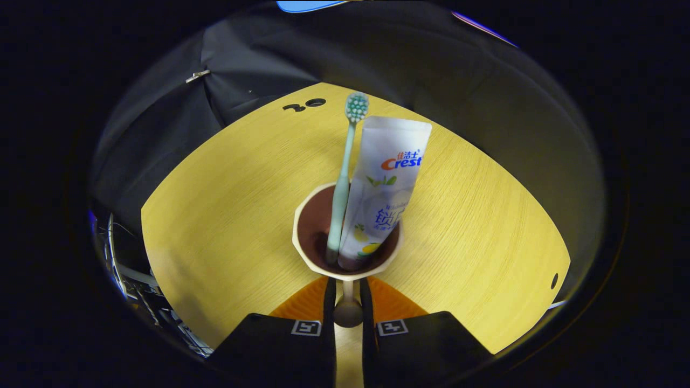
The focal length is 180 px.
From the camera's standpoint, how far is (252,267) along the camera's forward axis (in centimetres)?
18.2

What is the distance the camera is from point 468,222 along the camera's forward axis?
8.23 inches

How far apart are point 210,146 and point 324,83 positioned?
0.450 metres

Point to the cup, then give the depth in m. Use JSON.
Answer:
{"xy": [311, 232], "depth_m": 0.137}

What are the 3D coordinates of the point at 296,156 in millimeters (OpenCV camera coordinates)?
(-86, -84, 285)

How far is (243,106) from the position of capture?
586 millimetres

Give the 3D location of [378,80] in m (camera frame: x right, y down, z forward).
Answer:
(0.082, -0.341, 0.337)

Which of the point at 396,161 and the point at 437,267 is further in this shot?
the point at 437,267

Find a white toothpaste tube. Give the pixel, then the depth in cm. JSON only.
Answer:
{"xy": [386, 178], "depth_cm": 8.4}

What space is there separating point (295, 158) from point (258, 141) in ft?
0.401

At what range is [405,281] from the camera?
0.173m

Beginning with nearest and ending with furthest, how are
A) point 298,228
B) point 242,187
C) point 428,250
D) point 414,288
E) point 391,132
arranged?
point 391,132 → point 298,228 → point 414,288 → point 428,250 → point 242,187

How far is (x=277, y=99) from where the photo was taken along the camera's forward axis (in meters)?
0.447

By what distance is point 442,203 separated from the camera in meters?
0.228

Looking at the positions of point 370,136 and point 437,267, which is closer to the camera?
point 370,136

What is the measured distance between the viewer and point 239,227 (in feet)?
0.697

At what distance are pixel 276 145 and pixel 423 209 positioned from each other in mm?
292

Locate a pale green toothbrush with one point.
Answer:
[343,178]

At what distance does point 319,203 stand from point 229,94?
81.5cm

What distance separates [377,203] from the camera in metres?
0.093
